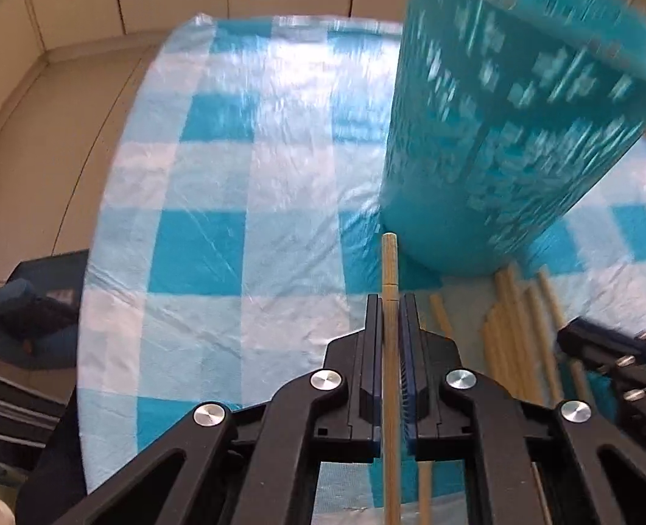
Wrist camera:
the surface at (x=589, y=78)–the surface at (x=330, y=233) distance: 16.3 centimeters
checked tablecloth position in the image: (x=217, y=242)
